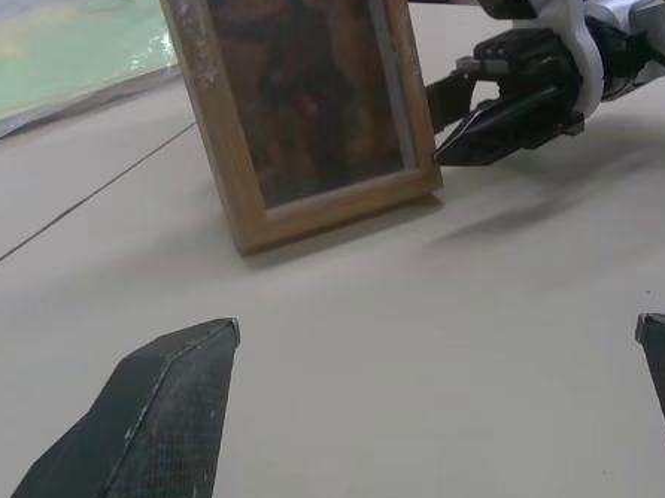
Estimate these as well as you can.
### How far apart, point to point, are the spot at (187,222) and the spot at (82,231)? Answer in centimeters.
6.1 cm.

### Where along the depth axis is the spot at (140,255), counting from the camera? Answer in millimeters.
328 mm.

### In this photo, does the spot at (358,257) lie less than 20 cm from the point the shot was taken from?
No.

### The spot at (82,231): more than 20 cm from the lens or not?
Yes.

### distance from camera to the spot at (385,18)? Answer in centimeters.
31.4 cm.

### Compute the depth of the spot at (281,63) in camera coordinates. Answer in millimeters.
307 mm.

